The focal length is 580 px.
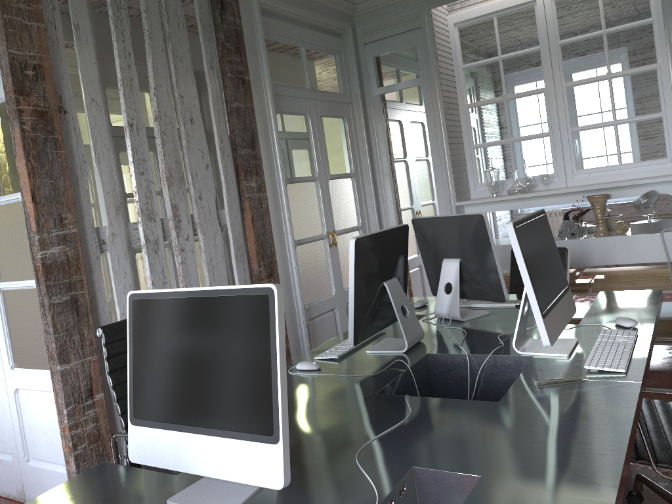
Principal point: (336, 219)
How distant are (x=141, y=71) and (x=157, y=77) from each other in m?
2.03

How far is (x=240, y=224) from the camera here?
132 inches

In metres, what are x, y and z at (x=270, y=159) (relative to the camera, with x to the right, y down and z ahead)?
(-0.40, -0.37, 3.57)

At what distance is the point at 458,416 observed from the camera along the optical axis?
1599 millimetres

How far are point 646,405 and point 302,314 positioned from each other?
203 cm

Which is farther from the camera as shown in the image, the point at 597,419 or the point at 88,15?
the point at 88,15

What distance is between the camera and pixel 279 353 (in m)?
1.20

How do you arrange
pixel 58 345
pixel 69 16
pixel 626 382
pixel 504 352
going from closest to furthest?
1. pixel 626 382
2. pixel 504 352
3. pixel 58 345
4. pixel 69 16

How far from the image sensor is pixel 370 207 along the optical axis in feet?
15.1

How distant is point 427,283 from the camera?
5470 millimetres

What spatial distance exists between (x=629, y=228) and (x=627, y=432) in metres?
3.13

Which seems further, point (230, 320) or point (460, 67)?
point (460, 67)

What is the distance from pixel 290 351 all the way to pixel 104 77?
258 centimetres

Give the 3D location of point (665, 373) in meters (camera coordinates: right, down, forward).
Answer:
(2.04, 0.96, 3.61)

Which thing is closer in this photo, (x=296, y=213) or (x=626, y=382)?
(x=626, y=382)

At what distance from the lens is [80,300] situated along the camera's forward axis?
7.89 feet

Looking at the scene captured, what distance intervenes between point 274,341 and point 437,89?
3499mm

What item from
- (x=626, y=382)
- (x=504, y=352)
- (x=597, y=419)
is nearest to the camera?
(x=597, y=419)

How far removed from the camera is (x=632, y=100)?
13.2ft

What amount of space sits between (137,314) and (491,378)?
129 centimetres

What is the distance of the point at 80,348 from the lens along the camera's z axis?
2.38 m

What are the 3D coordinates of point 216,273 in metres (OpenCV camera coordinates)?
(-0.65, 0.30, 3.15)

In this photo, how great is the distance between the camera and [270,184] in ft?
11.6
